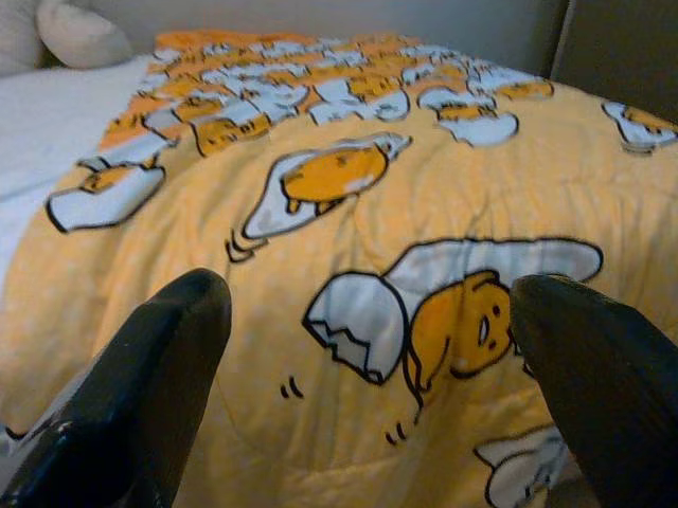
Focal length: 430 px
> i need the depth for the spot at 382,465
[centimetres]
The spot at 382,465 sits about 45.1 centimetres away.
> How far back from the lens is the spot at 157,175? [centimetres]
Maybe 49.6 centimetres.
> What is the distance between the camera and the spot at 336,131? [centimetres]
Roughly 62.0 centimetres.
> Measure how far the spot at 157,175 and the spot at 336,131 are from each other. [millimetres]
Roughly 255 millimetres in a straight line.
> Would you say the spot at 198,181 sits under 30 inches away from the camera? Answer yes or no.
yes
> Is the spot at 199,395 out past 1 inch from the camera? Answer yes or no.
yes
